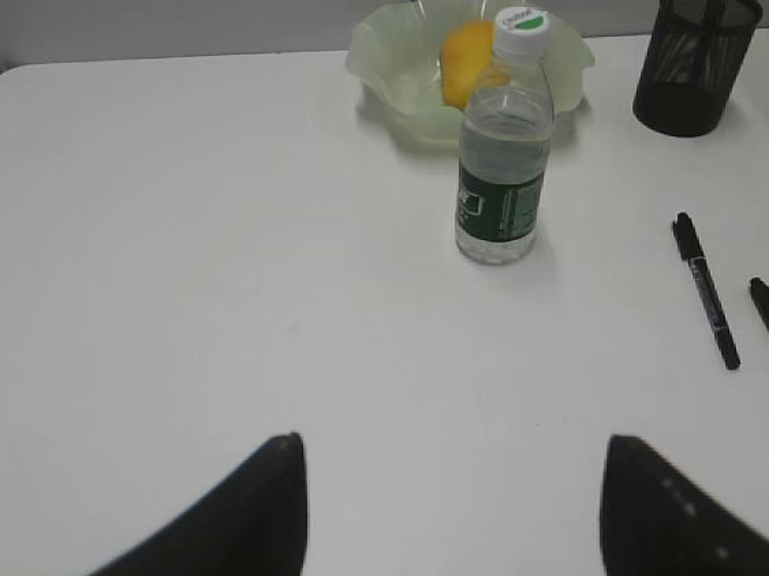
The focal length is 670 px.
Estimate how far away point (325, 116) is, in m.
0.607
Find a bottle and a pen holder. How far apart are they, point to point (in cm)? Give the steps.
Bottle: at (508, 123), depth ≈ 40.4 cm
Pen holder: at (700, 41), depth ≈ 54.4 cm
Offset in the image plane ≈ 19.6 cm
Depth offset = 54.4 − 40.4 = 14.0 cm
Straight-line distance = √(offset in the image plane² + depth offset²) = √(19.6² + 14.0²) = 24.1 cm
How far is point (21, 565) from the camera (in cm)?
34.3
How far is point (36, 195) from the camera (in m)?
0.527
